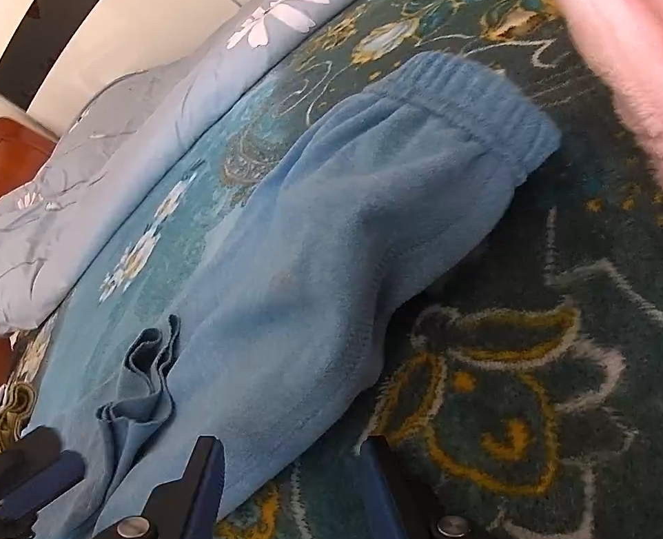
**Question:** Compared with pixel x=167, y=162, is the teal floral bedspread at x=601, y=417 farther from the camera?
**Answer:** No.

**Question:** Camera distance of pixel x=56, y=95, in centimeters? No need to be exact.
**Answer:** That's 163 cm.

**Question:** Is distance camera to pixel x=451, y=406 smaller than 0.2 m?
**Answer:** Yes.

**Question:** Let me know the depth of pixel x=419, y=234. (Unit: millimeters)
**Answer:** Roughly 117 mm.

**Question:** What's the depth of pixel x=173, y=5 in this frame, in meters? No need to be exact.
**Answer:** Approximately 1.47 m.

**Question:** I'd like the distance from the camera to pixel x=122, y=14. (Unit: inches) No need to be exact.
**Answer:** Close to 57 in.

